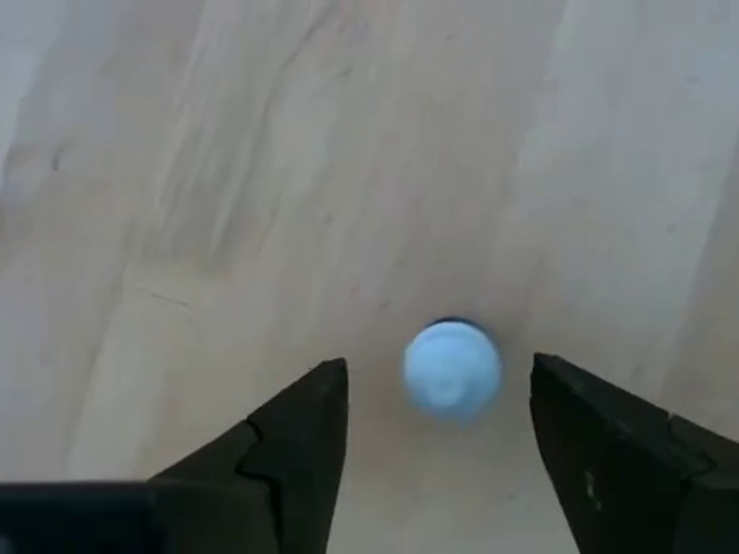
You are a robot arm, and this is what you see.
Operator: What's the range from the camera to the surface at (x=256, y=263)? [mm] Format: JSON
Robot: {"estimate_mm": 130}
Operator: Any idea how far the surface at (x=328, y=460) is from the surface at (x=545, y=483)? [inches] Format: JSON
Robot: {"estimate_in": 2.3}
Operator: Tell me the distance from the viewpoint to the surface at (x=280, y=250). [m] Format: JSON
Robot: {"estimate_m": 0.129}
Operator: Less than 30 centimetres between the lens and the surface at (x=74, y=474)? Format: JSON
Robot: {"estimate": true}
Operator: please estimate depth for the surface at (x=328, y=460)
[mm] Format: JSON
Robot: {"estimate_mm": 85}
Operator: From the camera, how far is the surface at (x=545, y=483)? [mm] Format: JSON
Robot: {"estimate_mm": 114}
